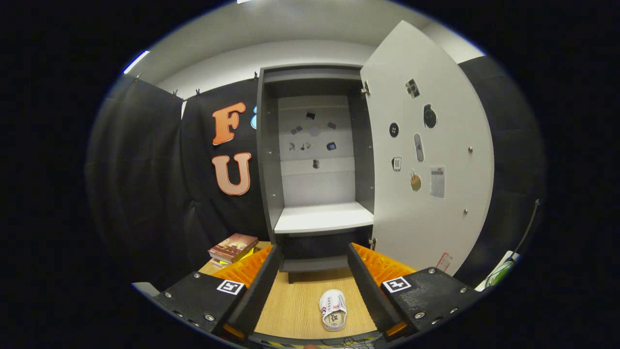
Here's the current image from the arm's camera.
What's the distance from my viewpoint to the back panel at (315,141)? It's roughly 0.715 m from the lens.
Let me know the depth of the spot at (252,134). Around 0.783 m.
Between the spot at (413,166) and the tall cabinet at (315,160), what's closest to the camera? The spot at (413,166) is the nearer one.
